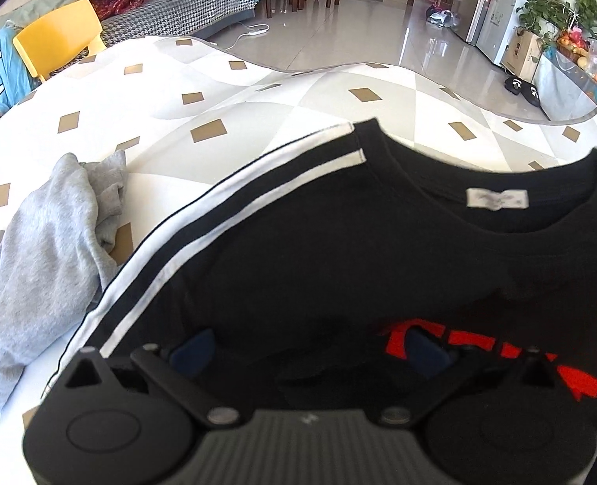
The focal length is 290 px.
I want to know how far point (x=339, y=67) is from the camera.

521 mm

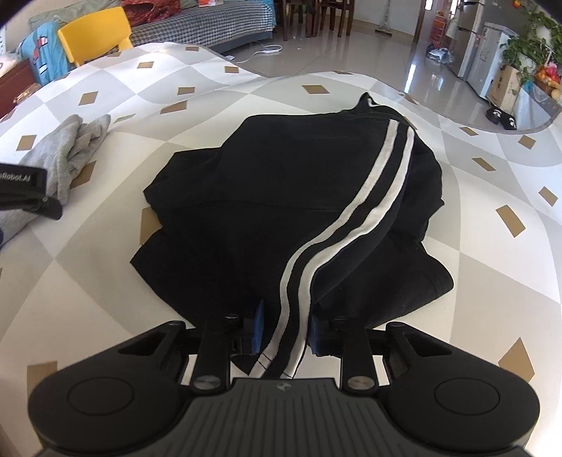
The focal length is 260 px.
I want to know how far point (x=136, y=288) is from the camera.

177 mm

